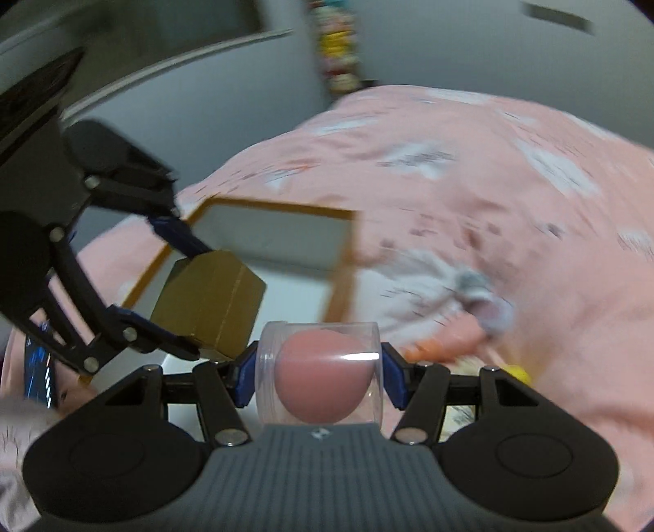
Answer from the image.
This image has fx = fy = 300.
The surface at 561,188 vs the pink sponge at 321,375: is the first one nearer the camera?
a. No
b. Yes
a.

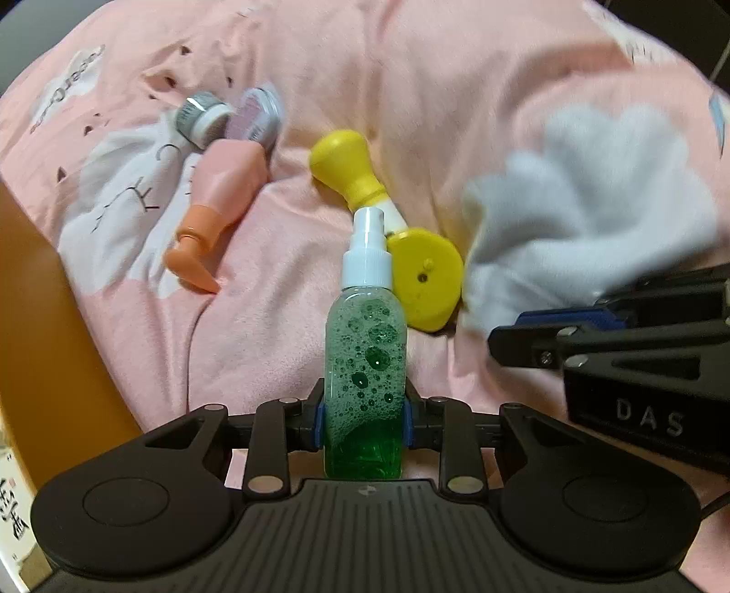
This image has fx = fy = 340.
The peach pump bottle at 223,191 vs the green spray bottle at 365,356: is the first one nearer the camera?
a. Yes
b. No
b.

